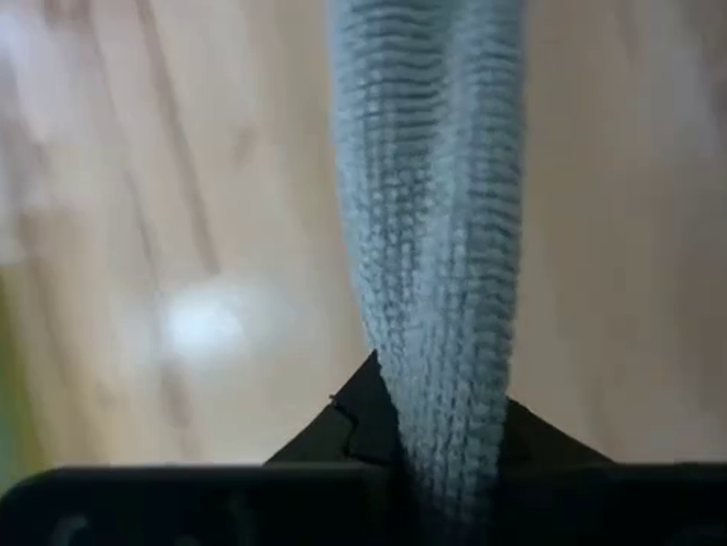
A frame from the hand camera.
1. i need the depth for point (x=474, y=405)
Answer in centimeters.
Approximately 7.3 cm
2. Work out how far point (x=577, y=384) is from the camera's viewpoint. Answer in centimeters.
Approximately 14.7 cm
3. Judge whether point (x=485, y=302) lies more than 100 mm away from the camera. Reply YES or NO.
NO
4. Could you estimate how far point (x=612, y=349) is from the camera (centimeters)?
Approximately 14.1 cm
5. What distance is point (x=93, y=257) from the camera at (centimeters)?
Approximately 28.6 cm
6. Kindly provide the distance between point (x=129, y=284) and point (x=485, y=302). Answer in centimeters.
Approximately 24.5 cm
